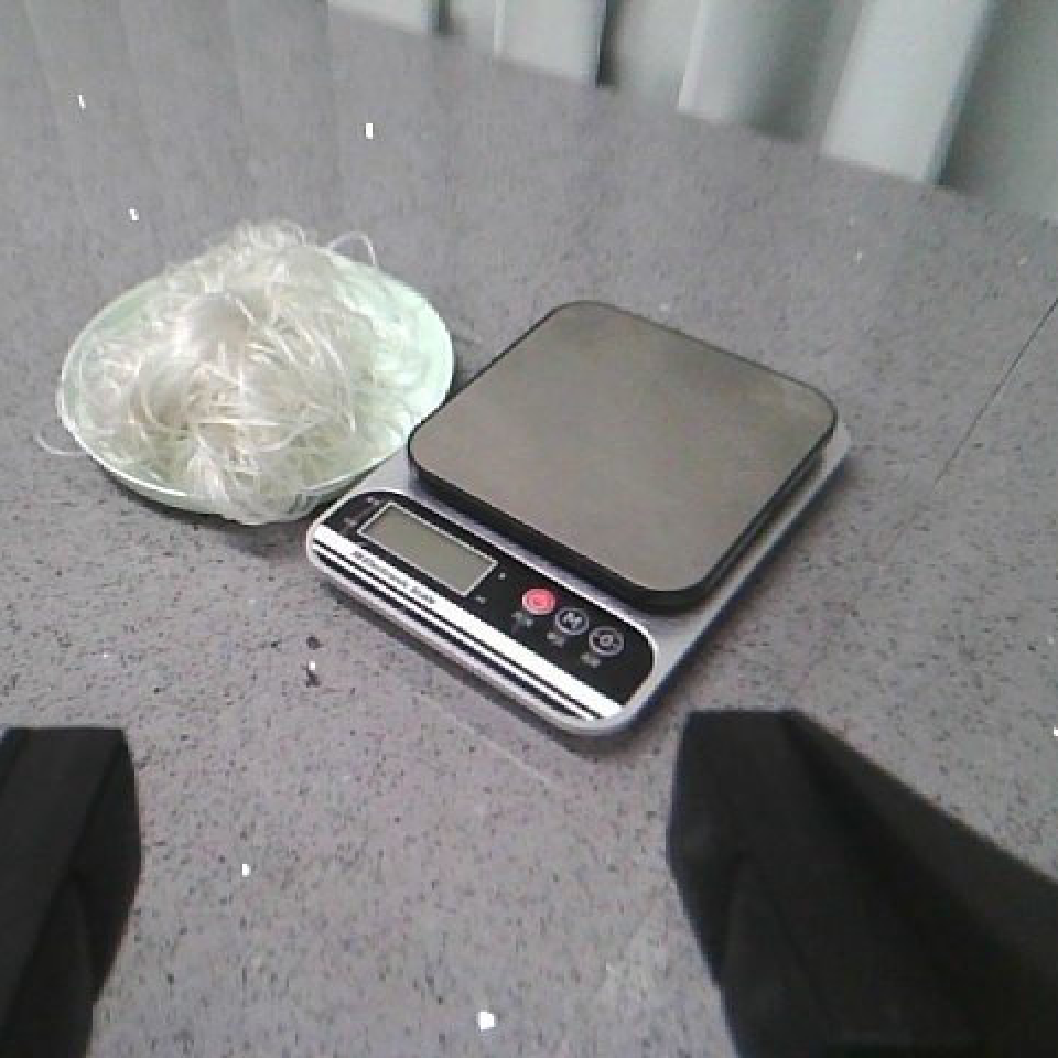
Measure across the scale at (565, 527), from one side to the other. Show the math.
True size ≈ 14.1 cm
Edges: (459, 392), (724, 607)
Apparent size = √((724 - 459)² + (607 - 392)²) = 341 px
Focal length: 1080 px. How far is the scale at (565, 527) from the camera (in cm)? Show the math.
Depth = focal length × true size / apparent size = 1080 × 14.1 / 341 = 44.7 cm
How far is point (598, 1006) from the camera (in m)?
0.320
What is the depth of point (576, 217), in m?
0.635
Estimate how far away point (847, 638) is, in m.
0.411
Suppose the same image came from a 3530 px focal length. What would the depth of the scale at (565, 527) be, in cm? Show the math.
Depth = focal length × true size / apparent size = 3530 × 14.1 / 341 = 146.0 cm
